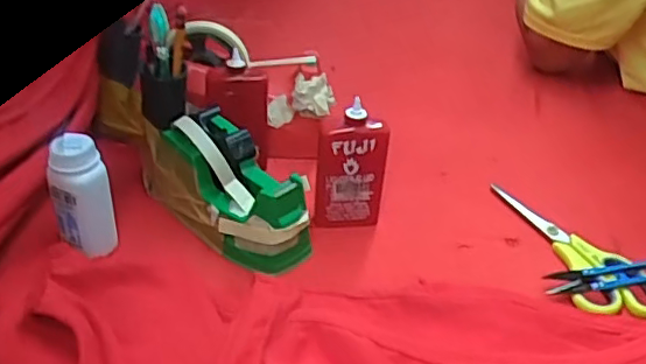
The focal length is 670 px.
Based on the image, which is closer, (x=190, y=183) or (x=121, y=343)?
(x=121, y=343)

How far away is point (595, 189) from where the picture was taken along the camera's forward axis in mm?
671

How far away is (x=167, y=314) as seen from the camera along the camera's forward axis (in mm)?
452

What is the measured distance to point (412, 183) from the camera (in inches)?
26.01

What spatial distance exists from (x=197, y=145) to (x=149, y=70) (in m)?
0.078

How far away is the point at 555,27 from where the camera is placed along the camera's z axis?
792mm

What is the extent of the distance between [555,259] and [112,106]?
1.434ft

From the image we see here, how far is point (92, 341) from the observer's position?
1.389 feet

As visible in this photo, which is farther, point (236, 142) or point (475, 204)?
point (475, 204)

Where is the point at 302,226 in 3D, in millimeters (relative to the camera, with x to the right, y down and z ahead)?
(-16, 35, 530)

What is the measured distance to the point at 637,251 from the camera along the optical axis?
0.608 m

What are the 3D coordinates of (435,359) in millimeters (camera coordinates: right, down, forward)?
(73, 115, 432)

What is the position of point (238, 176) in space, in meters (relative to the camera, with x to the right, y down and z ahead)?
(-0.069, -0.004, 0.548)

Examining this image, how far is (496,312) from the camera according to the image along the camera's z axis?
467 mm

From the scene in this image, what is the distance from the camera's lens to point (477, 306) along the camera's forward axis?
0.473 m

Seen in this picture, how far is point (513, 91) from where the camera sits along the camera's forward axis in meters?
1.003

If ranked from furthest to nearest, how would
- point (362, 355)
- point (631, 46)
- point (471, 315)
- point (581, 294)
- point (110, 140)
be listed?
1. point (631, 46)
2. point (110, 140)
3. point (581, 294)
4. point (471, 315)
5. point (362, 355)

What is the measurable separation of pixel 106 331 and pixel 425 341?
0.681 feet

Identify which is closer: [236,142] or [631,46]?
[236,142]

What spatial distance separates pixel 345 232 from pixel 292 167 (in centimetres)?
12.1

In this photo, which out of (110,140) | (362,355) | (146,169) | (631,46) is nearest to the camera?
(362,355)

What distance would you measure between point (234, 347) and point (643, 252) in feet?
1.273

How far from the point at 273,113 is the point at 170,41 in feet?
0.481
